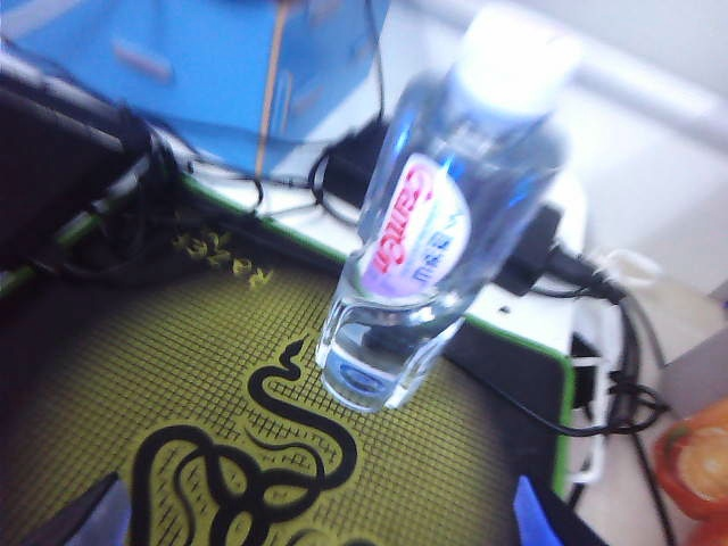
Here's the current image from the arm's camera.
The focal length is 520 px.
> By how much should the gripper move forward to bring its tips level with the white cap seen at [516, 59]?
9.1 cm
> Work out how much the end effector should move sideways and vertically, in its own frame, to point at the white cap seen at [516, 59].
right by 4.7 cm, up by 5.7 cm
